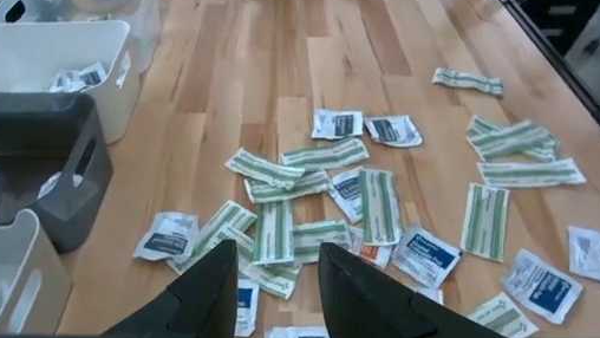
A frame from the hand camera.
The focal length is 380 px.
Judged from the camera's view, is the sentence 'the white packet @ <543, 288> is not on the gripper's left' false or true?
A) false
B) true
B
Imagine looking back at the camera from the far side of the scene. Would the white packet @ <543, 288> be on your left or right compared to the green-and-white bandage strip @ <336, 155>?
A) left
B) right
A
